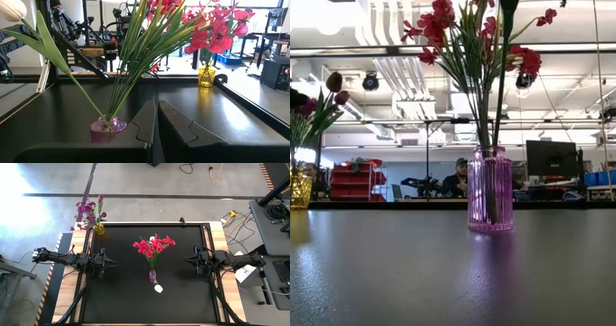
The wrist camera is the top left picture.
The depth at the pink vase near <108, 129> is 303 mm.
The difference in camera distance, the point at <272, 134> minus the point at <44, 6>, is -243 mm.
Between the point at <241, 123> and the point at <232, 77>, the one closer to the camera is the point at <241, 123>.
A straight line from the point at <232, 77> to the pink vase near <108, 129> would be 3963 mm long.
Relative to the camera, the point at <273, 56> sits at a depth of 3283 mm.
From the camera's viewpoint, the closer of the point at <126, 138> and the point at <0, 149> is the point at <126, 138>.
